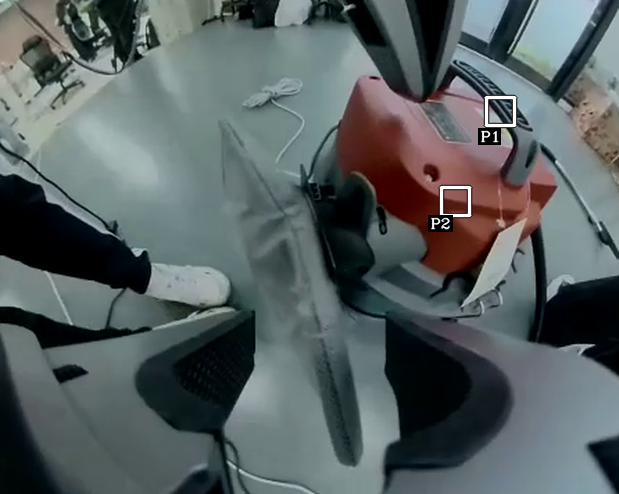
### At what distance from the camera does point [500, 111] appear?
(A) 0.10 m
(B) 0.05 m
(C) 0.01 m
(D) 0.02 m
A

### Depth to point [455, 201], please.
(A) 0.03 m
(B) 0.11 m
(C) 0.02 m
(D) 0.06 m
B

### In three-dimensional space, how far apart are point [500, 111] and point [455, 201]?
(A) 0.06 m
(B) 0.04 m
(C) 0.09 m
C

